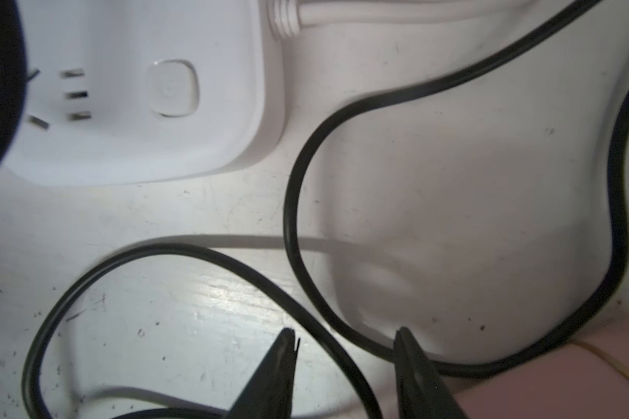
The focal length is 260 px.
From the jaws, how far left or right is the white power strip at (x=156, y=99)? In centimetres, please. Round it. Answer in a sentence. Seen from the wrist camera, the white power strip at (x=156, y=99) is offset from the fingertips by 6 centimetres left.
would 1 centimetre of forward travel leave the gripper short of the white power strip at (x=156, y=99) Yep.
